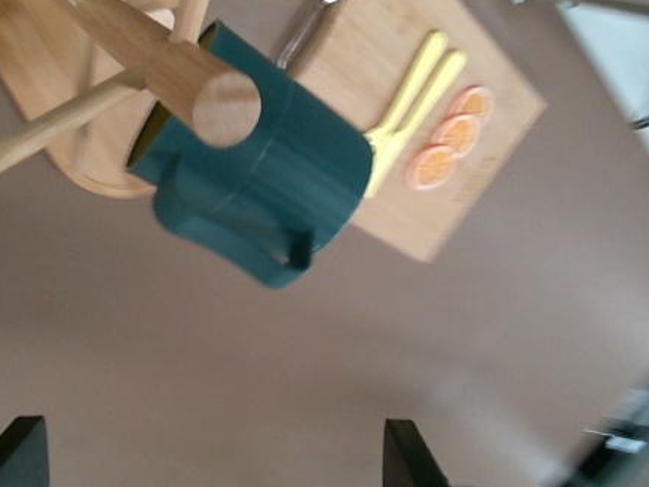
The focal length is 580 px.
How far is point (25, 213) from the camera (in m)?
0.474
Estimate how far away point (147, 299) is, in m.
0.576
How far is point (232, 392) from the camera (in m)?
0.707
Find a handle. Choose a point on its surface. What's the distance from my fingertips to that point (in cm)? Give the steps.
Where the fingertips would meet: at (215, 452), depth ~ 16.4 cm
Handle: at (178, 214), depth ~ 23.6 cm
Forward = object depth - fingertip depth = 23.6 - 16.4 = 7.2 cm
Right of the fingertips ~ -1.9 cm
Down from the fingertips ~ -7.1 cm
Distance = sqrt(forward**2 + right**2 + down**2) = sqrt(7.2**2 + (-1.9)**2 + (-7.1)**2) = 10.3 cm
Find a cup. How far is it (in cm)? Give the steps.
Position in the image: (265, 199)
Opposite edges: (188, 240), (304, 89)
Span in pixels = sqrt((304 - 188)**2 + (240 - 89)**2) = 190 px
Real span ~ 8.0 cm
Distance = focal length * real span / span in pixels = 580 * 8.0 / 190 = 24.4 cm
